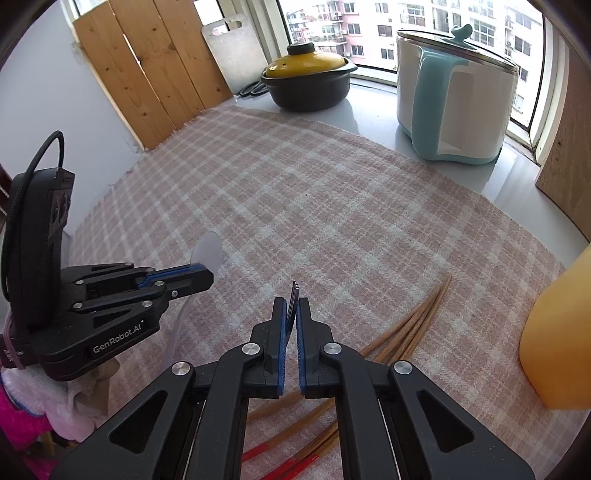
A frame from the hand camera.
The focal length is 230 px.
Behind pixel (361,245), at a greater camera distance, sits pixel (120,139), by 18.5 cm.
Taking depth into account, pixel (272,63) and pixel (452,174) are 35.9 cm apart.
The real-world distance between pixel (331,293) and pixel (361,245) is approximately 5.1 cm.
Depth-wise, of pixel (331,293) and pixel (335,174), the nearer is pixel (331,293).
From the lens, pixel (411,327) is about 14.5 cm away.
